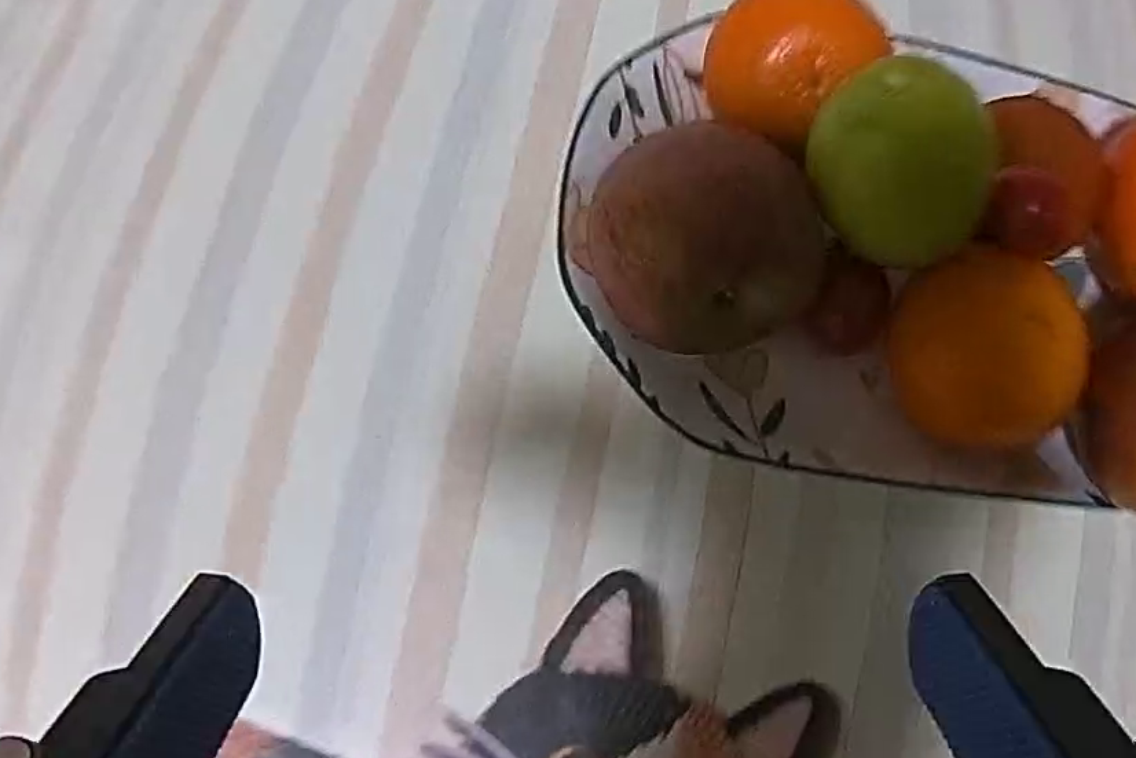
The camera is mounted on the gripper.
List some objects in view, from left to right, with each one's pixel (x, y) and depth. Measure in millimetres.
1. small red fruit: [850, 311], 238 mm
2. green apple: [901, 158], 199 mm
3. orange fruit: [989, 348], 211 mm
4. small red fruit: [1029, 212], 211 mm
5. orange fruit: [1034, 131], 227 mm

